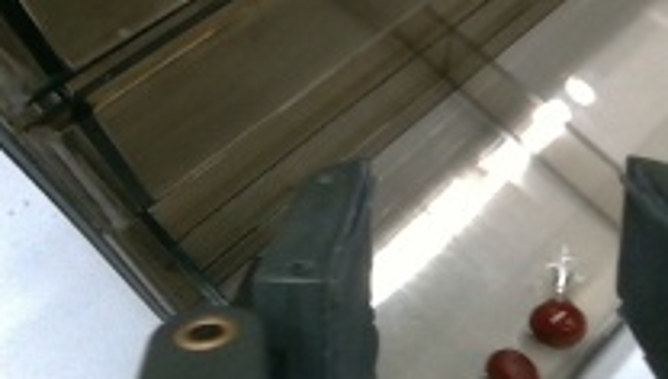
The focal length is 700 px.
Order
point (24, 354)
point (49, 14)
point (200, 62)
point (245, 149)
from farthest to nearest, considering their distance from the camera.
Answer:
point (24, 354) → point (245, 149) → point (200, 62) → point (49, 14)

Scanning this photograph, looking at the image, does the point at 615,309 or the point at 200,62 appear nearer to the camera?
the point at 200,62

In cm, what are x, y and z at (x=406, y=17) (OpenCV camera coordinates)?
(1.4, -3.2, 12.7)

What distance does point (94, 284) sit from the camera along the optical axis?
0.150 metres

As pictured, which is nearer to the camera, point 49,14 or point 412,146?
point 49,14

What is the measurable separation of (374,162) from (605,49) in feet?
0.218

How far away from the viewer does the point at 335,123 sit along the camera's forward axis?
0.141 metres

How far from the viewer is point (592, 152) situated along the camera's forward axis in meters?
0.154

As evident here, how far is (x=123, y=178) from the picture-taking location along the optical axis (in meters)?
0.103

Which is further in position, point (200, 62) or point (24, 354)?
point (24, 354)

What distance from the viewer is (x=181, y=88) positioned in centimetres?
9.8

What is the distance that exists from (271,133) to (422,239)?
0.043 m

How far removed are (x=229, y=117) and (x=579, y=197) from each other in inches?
3.18

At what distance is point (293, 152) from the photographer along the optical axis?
136 mm

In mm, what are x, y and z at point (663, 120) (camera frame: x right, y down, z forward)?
(78, -16, 157)

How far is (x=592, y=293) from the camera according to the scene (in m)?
0.140

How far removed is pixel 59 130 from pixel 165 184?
25 millimetres

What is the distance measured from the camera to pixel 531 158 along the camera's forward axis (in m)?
0.154

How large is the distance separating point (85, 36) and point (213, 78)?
0.023 metres

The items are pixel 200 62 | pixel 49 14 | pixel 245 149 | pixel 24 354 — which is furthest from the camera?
pixel 24 354

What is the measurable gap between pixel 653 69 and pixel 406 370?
96 mm

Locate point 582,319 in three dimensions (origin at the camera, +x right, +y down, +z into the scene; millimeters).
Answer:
(49, 25, 131)

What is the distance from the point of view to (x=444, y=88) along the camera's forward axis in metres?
0.162
